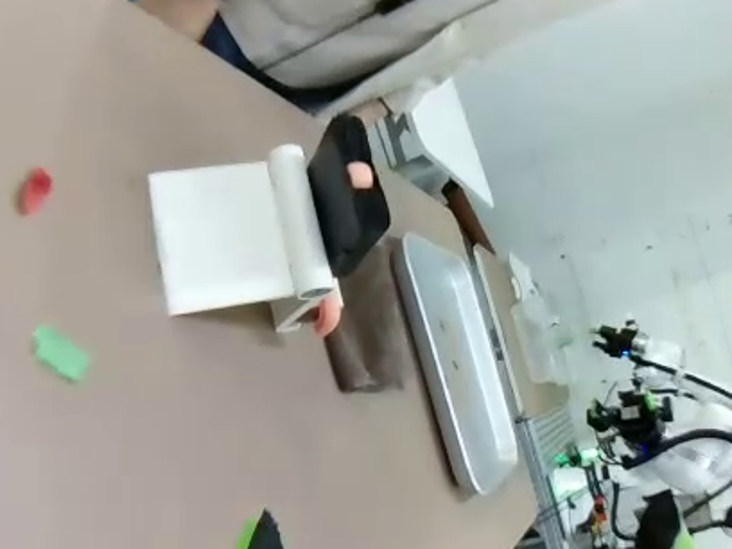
Is the point at (644, 174) more distant from the camera than 230 cm?
A: Yes
B: No
A
I'm trying to figure out if the point at (99, 517) or the point at (465, 438) is closer to the camera. Which?
A: the point at (99, 517)
B: the point at (465, 438)
A
What's the camera's distance to the point at (31, 169)?
A: 34.0 cm
B: 16.4 cm
A
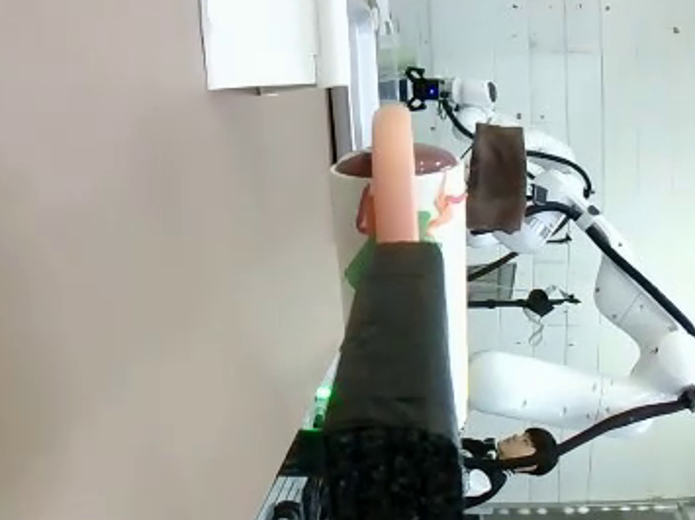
Is the point at (288, 393) more distant from the camera than 100 cm?
A: Yes
B: No
B
I'm trying to figure out if the point at (482, 223) or the point at (67, 143) is closer to the camera. Which?
A: the point at (67, 143)
B: the point at (482, 223)
A
What's the camera's distance to the point at (625, 296)?
A: 191.5 cm
B: 123.7 cm
B
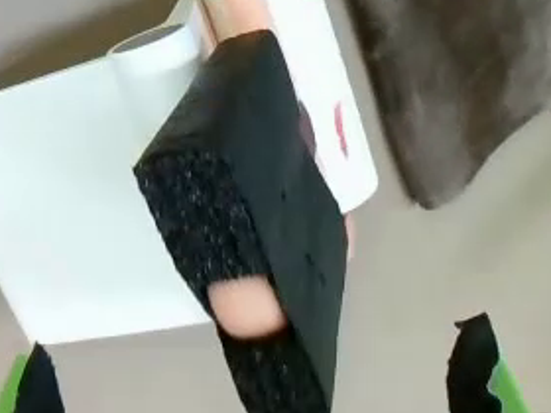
Is the point at (353, 30) more distant from the camera than 57 cm?
A: Yes
B: No
B
I'm trying to figure out if the point at (28, 93) or the point at (487, 124) is closer to the camera. Which?
A: the point at (28, 93)
B: the point at (487, 124)
A
What's the camera's distance to the point at (374, 236)?
A: 13.3 cm
B: 22.6 cm
C: 38.4 cm
C
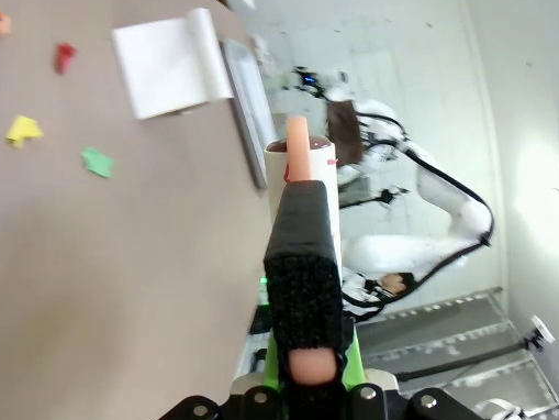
Is the point at (444, 107) more distant from the camera than 190 cm?
A: No
B: Yes
B
I'm trying to figure out if the point at (471, 311) or the point at (467, 3) is closer to the camera. Which?
A: the point at (467, 3)
B: the point at (471, 311)
A
What's the camera's distance to the point at (488, 300)?
A: 839.1 cm
B: 402.1 cm
B
